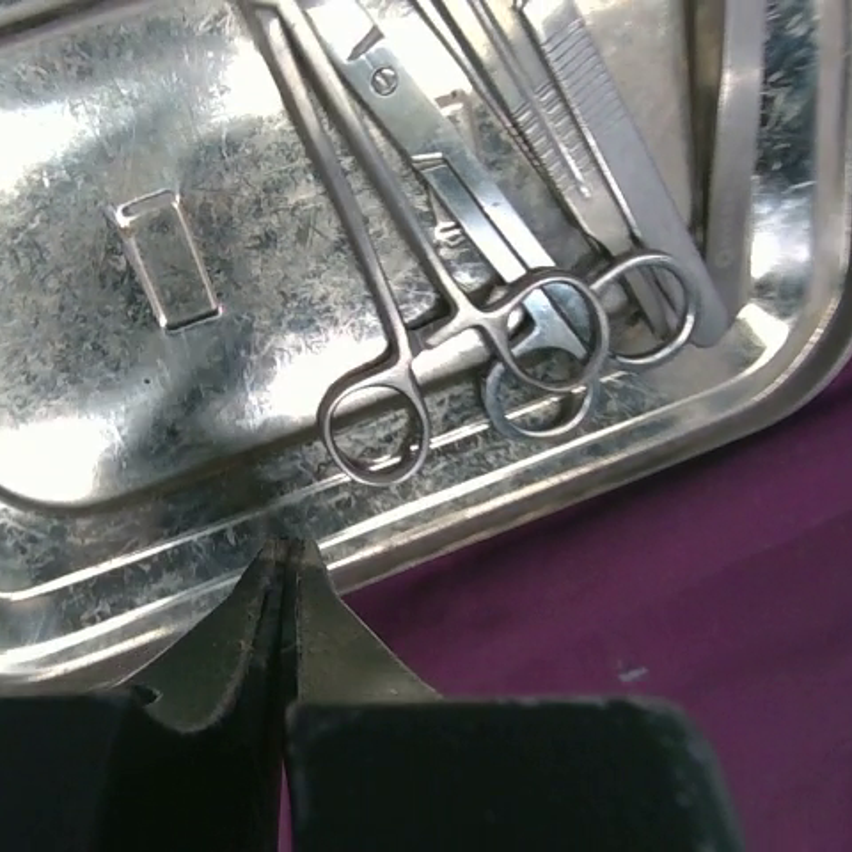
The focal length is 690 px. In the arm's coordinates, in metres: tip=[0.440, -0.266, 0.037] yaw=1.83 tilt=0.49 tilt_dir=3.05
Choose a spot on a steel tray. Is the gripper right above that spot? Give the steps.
Steel tray: pixel (32, 439)
Going straight down, the gripper lands at: (283, 511)
Gap right in the image: about -0.052 m
Gap up in the image: about 0.022 m
Image right, in the arm's axes = (cos(yaw), sin(yaw)) = (cos(1.83), sin(1.83)) = (-0.256, 0.967)
Image up, in the arm's axes = (-sin(yaw), cos(yaw)) = (-0.967, -0.256)
Move = gap right * image right + gap up * image up = -0.052 * (-0.256, 0.967) + 0.022 * (-0.967, -0.256) = (-0.008, -0.056) m
Target = tip + move = (0.440, -0.266) + (-0.008, -0.056) = (0.432, -0.322) m
Distance to move = sqrt((-0.008)^2 + (-0.056)^2) = 0.057 m
Lined up (within 0.02 m)? 0.057 >= 0.02, so no
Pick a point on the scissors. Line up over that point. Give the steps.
Scissors: pixel (290, 34)
Going straight down, the gripper lands at: (283, 511)
Gap right in the image: about 0.002 m
Gap up in the image: about 0.099 m
Image right, in the arm's axes = (cos(yaw), sin(yaw)) = (cos(1.83), sin(1.83)) = (-0.256, 0.967)
Image up, in the arm's axes = (-sin(yaw), cos(yaw)) = (-0.967, -0.256)
Move = gap right * image right + gap up * image up = 0.002 * (-0.256, 0.967) + 0.099 * (-0.967, -0.256) = (-0.096, -0.023) m
Target = tip + move = (0.440, -0.266) + (-0.096, -0.023) = (0.344, -0.289) m
Distance to move = sqrt((-0.096)^2 + (-0.023)^2) = 0.099 m
Lined up before moving (within 0.02 m)? 0.099 >= 0.02, so no
